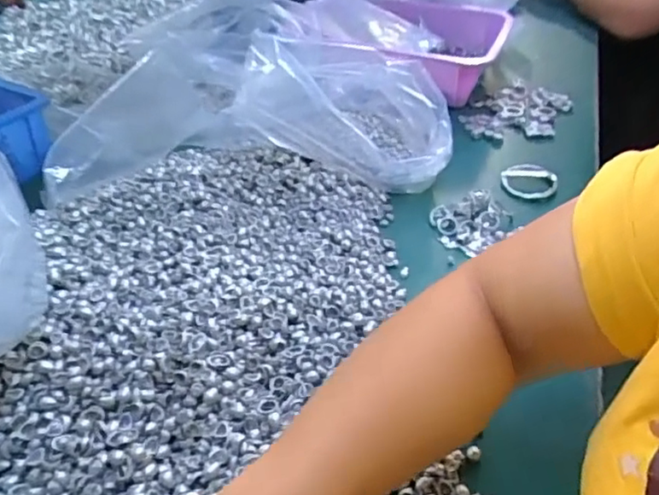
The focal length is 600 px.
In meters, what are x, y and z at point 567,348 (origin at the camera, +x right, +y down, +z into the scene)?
(0.129, 0.055, 0.326)

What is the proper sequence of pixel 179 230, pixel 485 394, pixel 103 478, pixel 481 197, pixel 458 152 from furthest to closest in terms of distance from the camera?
pixel 458 152 → pixel 481 197 → pixel 179 230 → pixel 103 478 → pixel 485 394

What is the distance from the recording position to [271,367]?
0.453 metres

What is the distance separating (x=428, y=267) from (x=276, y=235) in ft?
0.487

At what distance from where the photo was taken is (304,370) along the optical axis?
446 millimetres

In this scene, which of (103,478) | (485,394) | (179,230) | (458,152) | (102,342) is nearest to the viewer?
(485,394)

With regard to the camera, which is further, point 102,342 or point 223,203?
point 223,203

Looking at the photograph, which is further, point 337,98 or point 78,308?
point 337,98

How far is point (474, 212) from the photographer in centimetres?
60.9

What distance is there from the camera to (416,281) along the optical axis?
21.33 inches

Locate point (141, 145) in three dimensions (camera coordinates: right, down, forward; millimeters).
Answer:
(-194, -105, 621)

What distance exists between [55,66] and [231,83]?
250 millimetres

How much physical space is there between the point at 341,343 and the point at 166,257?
0.178 meters

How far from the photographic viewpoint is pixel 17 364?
416 millimetres

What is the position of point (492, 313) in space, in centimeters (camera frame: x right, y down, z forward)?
(9.0, 3.7, 33.2)

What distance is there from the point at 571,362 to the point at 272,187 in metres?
0.375

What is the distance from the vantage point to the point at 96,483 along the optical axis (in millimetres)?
368

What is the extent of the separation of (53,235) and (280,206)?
0.698 ft

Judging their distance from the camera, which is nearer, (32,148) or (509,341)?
(509,341)

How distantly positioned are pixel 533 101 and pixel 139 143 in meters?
0.499

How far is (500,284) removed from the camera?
33.2cm

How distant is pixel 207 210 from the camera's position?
1.876 ft

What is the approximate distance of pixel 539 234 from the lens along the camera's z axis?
1.100ft
